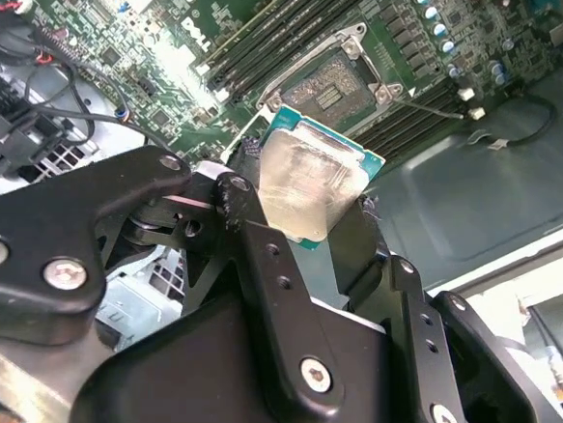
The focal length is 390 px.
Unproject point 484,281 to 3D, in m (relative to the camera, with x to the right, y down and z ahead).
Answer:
(0.117, 0.040, 0.220)

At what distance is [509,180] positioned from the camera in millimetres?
260

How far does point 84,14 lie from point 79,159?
121 millimetres

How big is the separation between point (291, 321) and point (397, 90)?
277mm

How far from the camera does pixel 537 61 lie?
292 millimetres

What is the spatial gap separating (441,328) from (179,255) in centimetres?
32.5

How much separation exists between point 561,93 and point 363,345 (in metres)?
0.281

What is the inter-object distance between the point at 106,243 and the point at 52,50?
272 mm

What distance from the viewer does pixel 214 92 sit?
0.989 feet

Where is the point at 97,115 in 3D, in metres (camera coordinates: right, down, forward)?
(-0.149, -0.077, 0.305)

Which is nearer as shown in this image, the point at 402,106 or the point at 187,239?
the point at 187,239

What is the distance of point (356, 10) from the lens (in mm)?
272

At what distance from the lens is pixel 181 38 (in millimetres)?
285

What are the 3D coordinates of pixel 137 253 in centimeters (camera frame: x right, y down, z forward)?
(-3.7, 1.1, 9.7)

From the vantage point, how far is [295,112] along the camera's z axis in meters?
0.133

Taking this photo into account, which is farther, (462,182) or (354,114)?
(354,114)

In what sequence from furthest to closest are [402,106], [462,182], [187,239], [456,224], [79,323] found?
[402,106]
[462,182]
[456,224]
[187,239]
[79,323]

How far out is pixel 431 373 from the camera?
7.7 centimetres

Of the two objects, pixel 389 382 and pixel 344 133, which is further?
pixel 344 133

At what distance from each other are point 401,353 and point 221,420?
4.3 cm

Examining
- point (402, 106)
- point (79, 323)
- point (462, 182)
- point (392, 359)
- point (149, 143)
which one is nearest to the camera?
point (79, 323)

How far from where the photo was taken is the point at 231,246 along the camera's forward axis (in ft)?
0.298

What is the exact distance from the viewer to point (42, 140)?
0.261 meters
